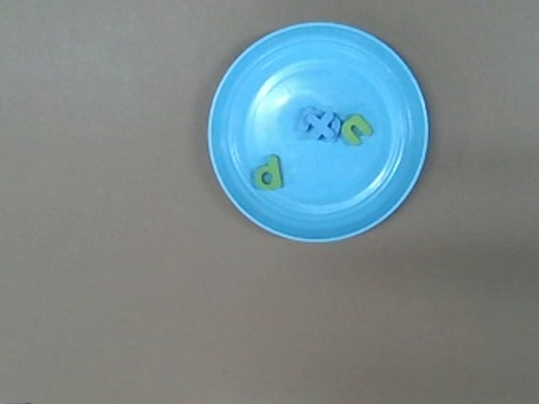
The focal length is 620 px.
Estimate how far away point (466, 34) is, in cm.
56.2
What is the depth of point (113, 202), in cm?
61.8
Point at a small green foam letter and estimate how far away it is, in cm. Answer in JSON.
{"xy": [268, 178], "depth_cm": 59.5}
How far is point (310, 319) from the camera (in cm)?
62.2
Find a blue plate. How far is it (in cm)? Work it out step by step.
Pixel: (318, 114)
Opposite edges: (209, 132), (427, 132)
Size in the image = 427 - 209 = 218 px
Actual size: about 19.8 cm
Depth = focal length * actual size / size in the image = 620 * 19.8 / 218 = 56.3 cm
